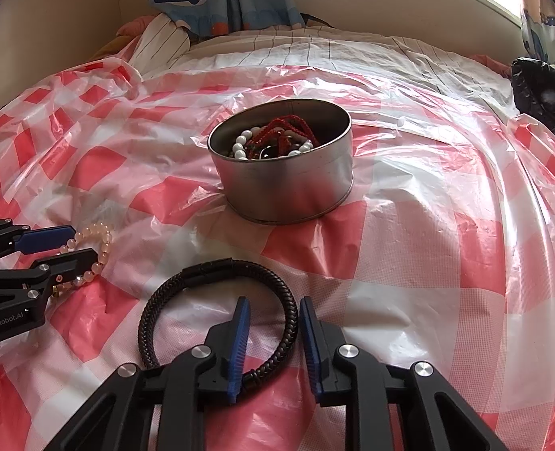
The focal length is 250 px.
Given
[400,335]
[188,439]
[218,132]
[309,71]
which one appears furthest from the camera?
[309,71]

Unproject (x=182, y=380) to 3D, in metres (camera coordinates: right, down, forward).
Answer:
(-0.028, 0.045, 0.059)

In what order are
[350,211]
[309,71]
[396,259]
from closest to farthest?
1. [396,259]
2. [350,211]
3. [309,71]

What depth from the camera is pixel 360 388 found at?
0.185 ft

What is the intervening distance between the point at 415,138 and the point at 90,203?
0.952ft

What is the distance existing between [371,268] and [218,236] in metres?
0.09

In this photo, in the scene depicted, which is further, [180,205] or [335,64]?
[335,64]

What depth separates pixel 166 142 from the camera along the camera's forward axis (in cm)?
21.2

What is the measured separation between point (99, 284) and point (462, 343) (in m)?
0.21

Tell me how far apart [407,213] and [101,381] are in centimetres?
19.9

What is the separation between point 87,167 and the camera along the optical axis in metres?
0.18

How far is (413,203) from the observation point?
0.460 ft

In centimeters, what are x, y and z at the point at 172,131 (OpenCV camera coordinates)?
(-10.5, -9.6, 22.0)

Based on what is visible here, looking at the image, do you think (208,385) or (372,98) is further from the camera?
(372,98)

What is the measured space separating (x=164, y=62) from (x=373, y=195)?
2.442ft

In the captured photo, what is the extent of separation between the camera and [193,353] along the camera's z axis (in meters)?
0.07

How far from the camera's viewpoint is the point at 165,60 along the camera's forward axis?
1.862 feet

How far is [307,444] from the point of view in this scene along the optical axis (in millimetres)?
67

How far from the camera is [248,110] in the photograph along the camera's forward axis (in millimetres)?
186

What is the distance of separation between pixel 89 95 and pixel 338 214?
0.57 metres

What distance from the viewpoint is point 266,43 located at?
0.58m

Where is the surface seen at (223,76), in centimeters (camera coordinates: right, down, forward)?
(-8.6, -24.3, 34.3)

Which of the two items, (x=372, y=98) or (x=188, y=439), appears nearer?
(x=188, y=439)
